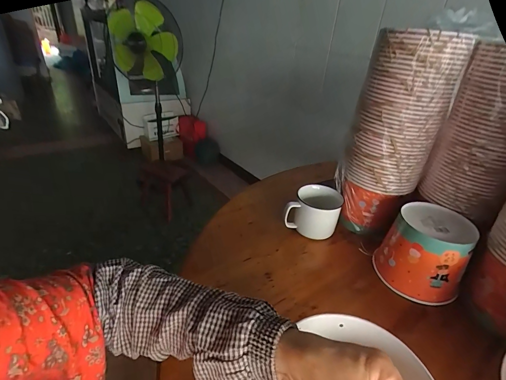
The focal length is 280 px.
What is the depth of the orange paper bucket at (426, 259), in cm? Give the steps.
Edges: (440, 206), (406, 298)
Real span ≈ 19.1 cm
Apparent span = √((440 − 406)² + (298 − 206)²) = 98 px
Depth = focal length × real span ÷ apparent span = 280 × 19.1 ÷ 98 = 54.6 cm
